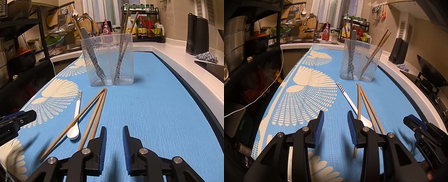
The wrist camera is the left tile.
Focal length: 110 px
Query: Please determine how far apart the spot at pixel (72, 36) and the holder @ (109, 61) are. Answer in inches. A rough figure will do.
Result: 46 inches.
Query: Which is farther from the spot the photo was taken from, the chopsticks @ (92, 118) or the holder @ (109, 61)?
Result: The holder.
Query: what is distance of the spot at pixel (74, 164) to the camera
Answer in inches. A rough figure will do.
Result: 2 inches.
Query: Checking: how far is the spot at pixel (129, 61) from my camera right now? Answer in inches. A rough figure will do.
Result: 12 inches.
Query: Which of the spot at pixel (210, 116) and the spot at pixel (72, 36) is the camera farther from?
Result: The spot at pixel (72, 36).
